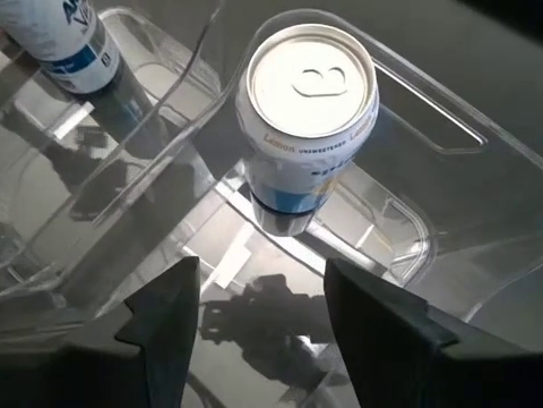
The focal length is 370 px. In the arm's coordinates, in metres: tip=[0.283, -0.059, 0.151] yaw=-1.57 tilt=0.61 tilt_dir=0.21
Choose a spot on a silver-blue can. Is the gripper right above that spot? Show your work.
Silver-blue can: at (308, 103)
Where the gripper would land: (278, 285)
Offset right in the picture ≈ 0.018 m
Offset up in the picture ≈ 0.072 m
Picture right, in the arm's axes = (cos(yaw), sin(yaw)) = (cos(-1.57), sin(-1.57)) = (0.001, -1.000)
Picture up, in the arm's axes = (-sin(yaw), cos(yaw)) = (1.000, 0.001)
Move = offset right · picture right + offset up · picture up = 0.018 · (0.001, -1.000) + 0.072 · (1.000, 0.001) = (0.072, -0.018) m
Target = tip + move = (0.283, -0.059) + (0.072, -0.018) = (0.355, -0.077) m
Length of the move = √(0.072² + (-0.018)²) = 0.074 m
Lined up (within 0.02 m)? 0.074 ≥ 0.02, so no
